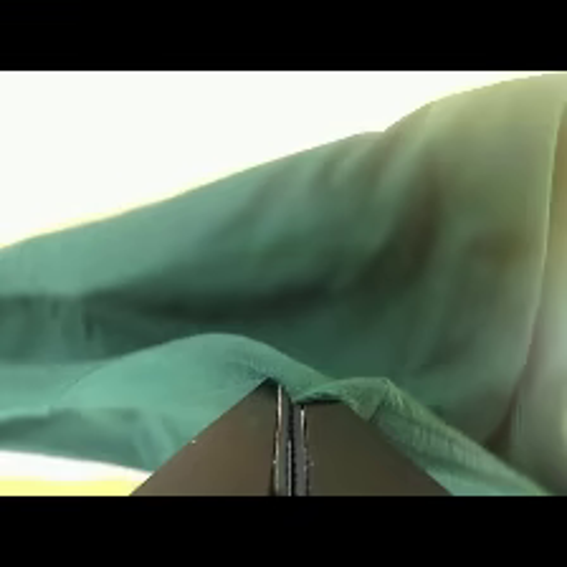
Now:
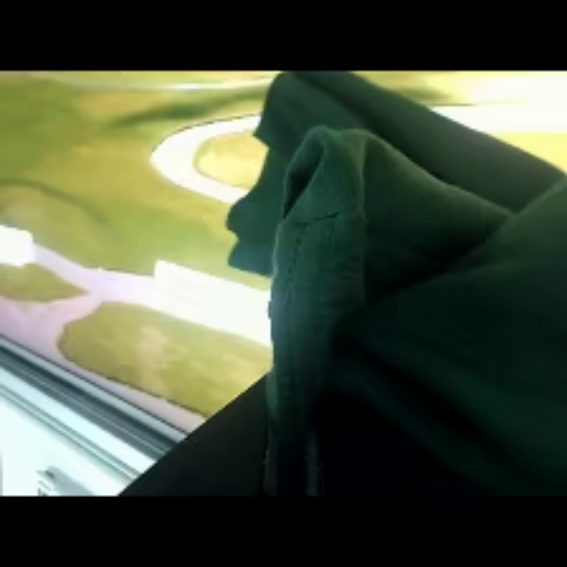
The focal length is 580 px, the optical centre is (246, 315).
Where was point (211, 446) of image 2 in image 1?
on the gripper
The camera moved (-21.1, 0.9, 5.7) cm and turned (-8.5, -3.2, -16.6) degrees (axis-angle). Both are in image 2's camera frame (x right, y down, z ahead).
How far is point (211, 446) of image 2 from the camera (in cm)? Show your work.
Match in image 1: it moves with the camera, so can't triangulate
Depth ~ 11.4 cm
